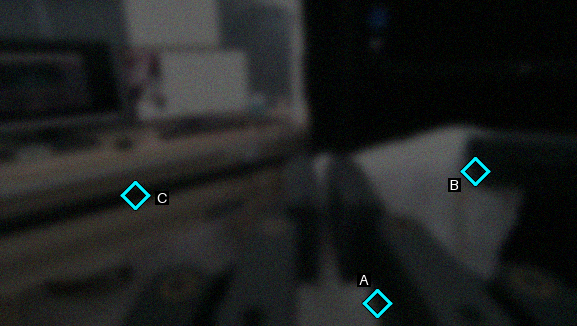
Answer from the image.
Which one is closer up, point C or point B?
point B
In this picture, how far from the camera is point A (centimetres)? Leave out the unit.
7.4
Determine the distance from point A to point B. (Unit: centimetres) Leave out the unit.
12.3
